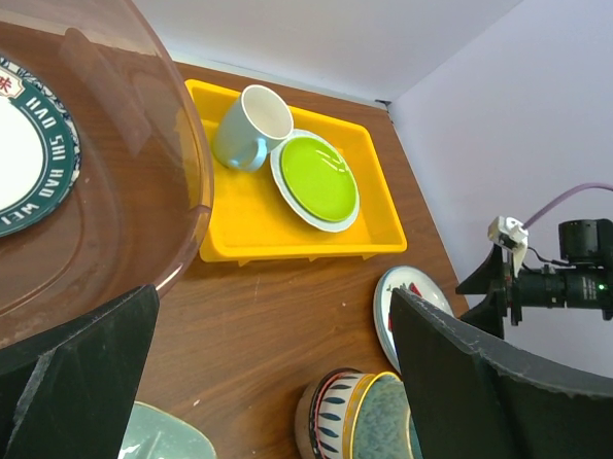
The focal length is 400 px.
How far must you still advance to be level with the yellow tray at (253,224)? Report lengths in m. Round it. Roughly 0.30 metres ahead of the tips.
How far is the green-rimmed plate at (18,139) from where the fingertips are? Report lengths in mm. The gap is 386 millimetres.
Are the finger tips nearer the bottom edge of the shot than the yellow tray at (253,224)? Yes.
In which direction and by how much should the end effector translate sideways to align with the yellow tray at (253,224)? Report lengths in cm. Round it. 5 centimetres left or so.
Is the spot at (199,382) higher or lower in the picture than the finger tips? The spot at (199,382) is lower in the picture.
